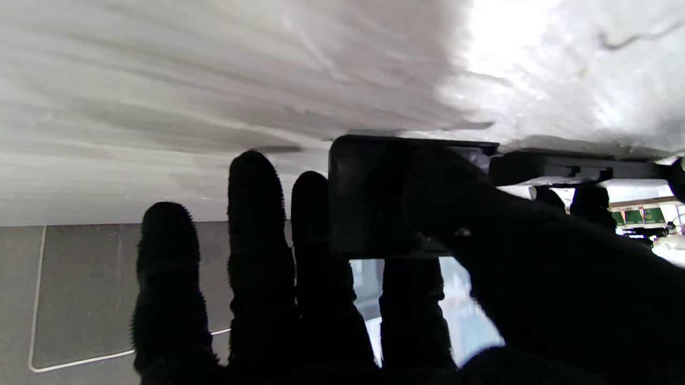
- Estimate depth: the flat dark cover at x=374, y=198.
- It's 9.5 centimetres away.
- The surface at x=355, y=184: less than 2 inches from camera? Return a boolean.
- False
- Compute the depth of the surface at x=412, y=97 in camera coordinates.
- 7.1 centimetres or so.
